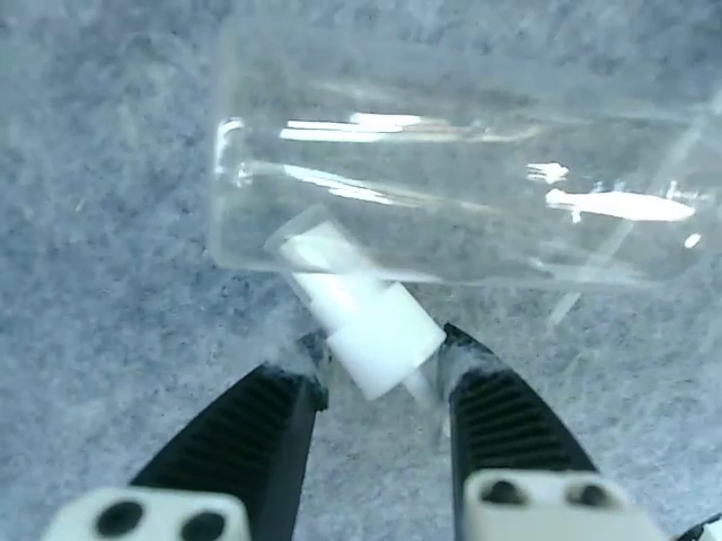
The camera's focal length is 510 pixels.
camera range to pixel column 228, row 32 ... 0.101 m.
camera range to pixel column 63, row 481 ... 0.175 m.
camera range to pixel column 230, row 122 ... 0.111 m.
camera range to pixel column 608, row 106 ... 0.114 m.
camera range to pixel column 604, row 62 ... 0.109 m.
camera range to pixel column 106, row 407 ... 0.157 m.
